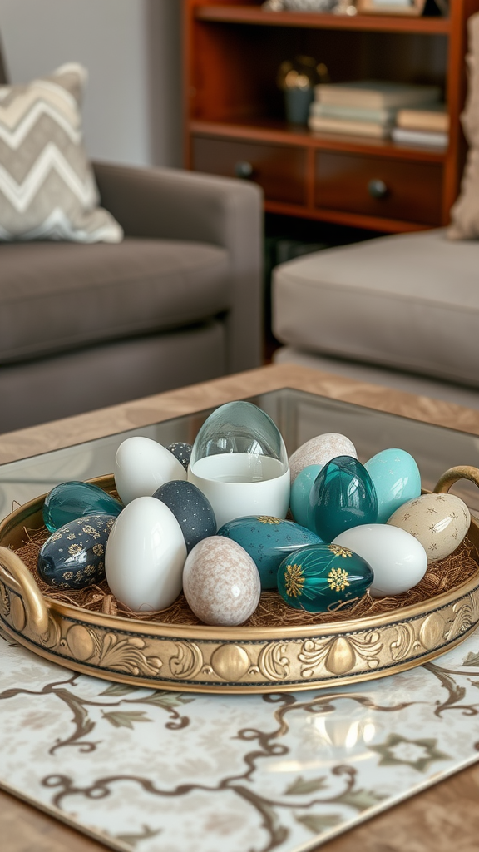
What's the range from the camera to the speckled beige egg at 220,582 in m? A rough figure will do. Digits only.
1.3
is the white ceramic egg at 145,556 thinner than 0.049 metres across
no
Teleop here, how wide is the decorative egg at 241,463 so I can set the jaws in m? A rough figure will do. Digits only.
0.1
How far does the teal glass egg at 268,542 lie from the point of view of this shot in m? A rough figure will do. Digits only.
1.3
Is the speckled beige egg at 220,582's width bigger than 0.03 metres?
yes
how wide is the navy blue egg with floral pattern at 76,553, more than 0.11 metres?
no
